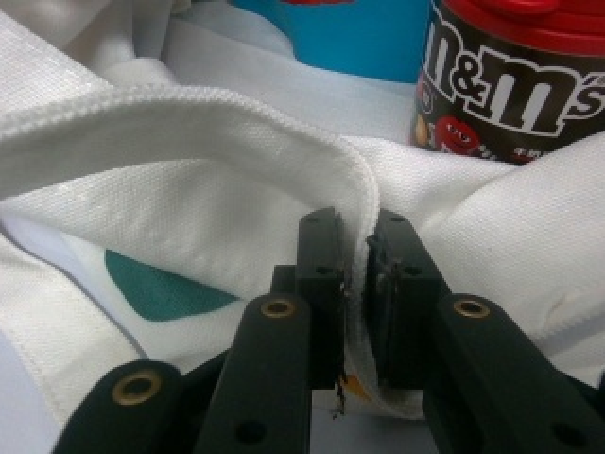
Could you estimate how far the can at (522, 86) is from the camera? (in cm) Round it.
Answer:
9
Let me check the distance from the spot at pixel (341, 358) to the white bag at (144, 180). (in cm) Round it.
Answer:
6
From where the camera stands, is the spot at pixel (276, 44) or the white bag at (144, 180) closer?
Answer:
white bag at (144, 180)
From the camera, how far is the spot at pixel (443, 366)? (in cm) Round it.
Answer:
7
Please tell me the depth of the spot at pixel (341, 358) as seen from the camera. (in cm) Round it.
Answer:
8
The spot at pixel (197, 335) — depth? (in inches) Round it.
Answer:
4
